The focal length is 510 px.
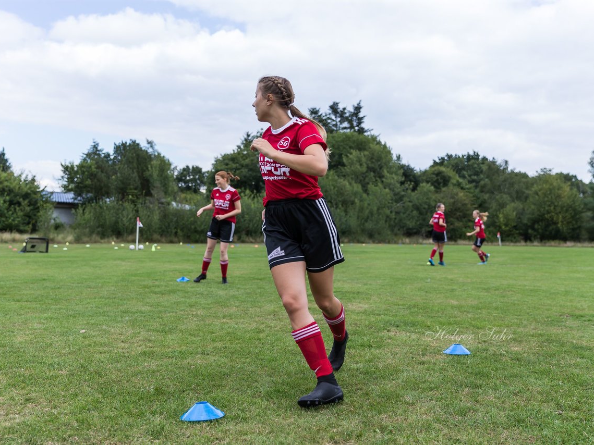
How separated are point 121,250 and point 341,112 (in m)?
58.4

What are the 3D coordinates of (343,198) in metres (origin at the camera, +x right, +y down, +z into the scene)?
(4.26, -2.18, 46.78)

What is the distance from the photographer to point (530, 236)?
5382 cm

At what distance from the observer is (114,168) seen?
56.7 metres

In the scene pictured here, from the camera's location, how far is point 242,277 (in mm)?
12074

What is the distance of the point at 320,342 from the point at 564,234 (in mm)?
55485

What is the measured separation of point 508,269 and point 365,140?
53.1 meters

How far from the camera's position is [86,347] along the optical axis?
15.9ft

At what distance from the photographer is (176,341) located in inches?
206

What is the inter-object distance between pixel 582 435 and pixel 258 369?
2.37 m

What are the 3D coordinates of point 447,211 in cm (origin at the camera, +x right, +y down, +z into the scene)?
(1668, -119, 5648)

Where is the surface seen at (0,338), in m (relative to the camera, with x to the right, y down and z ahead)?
(-2.94, 1.15, 5.08)

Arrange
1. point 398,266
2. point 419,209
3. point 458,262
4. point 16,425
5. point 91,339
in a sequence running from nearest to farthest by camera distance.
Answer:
1. point 16,425
2. point 91,339
3. point 398,266
4. point 458,262
5. point 419,209

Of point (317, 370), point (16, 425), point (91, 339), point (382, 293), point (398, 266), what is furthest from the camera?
point (398, 266)

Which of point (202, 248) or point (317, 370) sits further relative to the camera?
point (202, 248)

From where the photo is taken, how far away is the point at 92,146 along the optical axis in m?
71.8

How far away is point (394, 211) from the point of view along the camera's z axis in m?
52.7

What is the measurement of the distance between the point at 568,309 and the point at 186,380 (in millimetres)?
6109

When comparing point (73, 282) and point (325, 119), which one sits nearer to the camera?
point (73, 282)

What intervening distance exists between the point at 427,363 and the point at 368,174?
185 ft

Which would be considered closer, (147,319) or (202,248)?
(147,319)

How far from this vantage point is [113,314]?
21.8 ft

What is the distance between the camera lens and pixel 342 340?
4278mm
